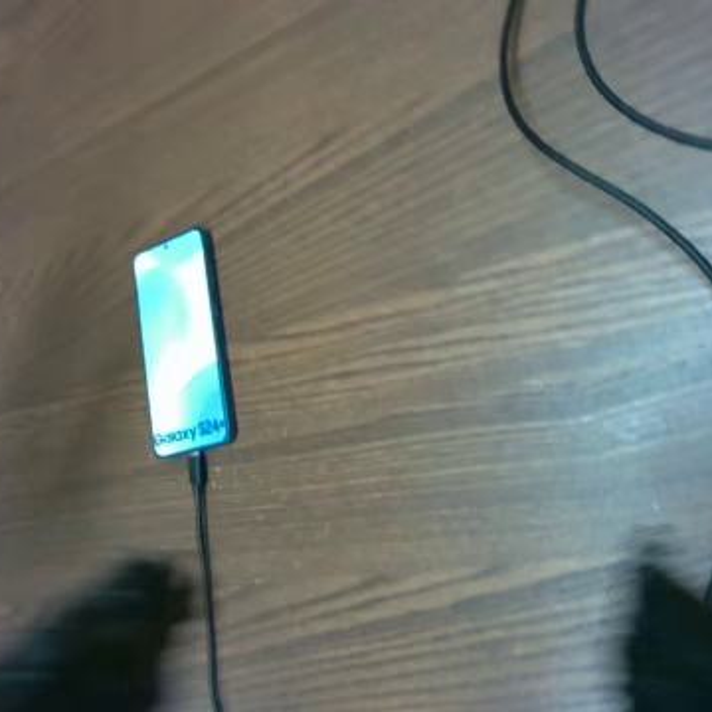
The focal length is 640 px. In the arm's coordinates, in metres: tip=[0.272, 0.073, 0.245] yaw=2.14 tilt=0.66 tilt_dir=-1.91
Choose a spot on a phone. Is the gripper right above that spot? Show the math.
Phone: pixel (178, 293)
Spot straight below the gripper: (631, 458)
Offset right in the picture ~ -0.311 m
Offset up in the picture ~ 0.106 m
Picture right, in the arm's axes = (cos(yaw), sin(yaw)) = (cos(2.14), sin(2.14)) = (-0.539, 0.842)
Picture up, in the arm's axes = (-sin(yaw), cos(yaw)) = (-0.842, -0.539)
Move = offset right * picture right + offset up * picture up = -0.311 * (-0.539, 0.842) + 0.106 * (-0.842, -0.539) = (0.078, -0.319) m
Target = tip + move = (0.272, 0.073) + (0.078, -0.319) = (0.350, -0.246) m
Length of the move = sqrt(0.078**2 + (-0.319)**2) = 0.328 m
Lined up (within 0.02 m)? 0.328 >= 0.02, so no
